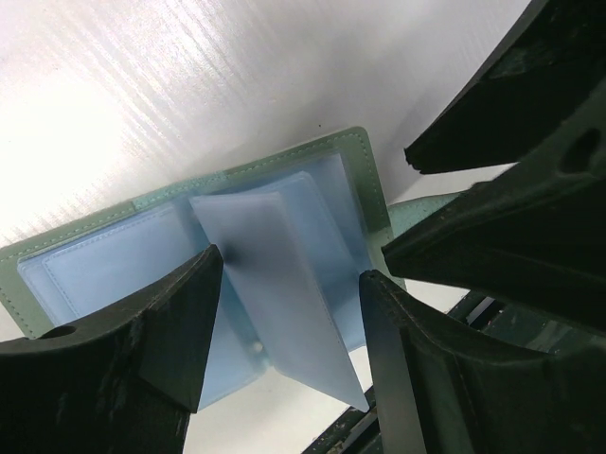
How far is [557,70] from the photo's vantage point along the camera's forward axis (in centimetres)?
11.5

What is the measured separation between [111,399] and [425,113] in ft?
0.599

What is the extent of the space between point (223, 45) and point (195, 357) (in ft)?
0.395

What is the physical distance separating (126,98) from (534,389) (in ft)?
0.507

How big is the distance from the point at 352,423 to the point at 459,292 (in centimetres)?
10.6

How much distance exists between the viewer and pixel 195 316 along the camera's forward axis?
0.385 ft

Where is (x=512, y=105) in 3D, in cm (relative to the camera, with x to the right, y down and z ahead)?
(7.2, -4.4, 12.7)

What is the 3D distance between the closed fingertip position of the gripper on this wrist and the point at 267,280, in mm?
9

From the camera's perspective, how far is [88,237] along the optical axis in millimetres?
146

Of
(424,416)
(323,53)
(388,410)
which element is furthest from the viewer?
(323,53)

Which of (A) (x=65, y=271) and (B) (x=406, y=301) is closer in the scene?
(B) (x=406, y=301)

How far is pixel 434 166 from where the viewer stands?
0.155m

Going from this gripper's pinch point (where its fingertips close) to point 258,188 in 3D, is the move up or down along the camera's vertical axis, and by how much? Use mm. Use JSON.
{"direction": "up", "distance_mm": 38}

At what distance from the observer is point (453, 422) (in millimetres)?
60

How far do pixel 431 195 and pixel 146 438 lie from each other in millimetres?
165

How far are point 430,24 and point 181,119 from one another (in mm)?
129

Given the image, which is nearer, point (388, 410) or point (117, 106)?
point (388, 410)

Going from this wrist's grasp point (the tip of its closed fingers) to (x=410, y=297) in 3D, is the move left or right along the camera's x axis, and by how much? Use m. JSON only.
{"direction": "right", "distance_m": 0.037}

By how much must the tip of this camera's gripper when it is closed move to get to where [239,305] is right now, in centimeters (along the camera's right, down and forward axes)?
(-2.4, 1.5, 2.3)

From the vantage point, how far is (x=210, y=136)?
6.14 inches

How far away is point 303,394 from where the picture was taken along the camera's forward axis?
205 mm

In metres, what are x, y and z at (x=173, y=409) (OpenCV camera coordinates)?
(-0.036, 0.048, 0.099)

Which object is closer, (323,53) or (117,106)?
(117,106)

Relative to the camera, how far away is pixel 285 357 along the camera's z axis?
169mm

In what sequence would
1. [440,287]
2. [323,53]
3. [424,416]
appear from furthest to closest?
[440,287] → [323,53] → [424,416]

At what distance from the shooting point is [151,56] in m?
0.142

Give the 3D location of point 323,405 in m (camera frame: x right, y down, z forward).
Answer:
(0.010, 0.100, 0.212)
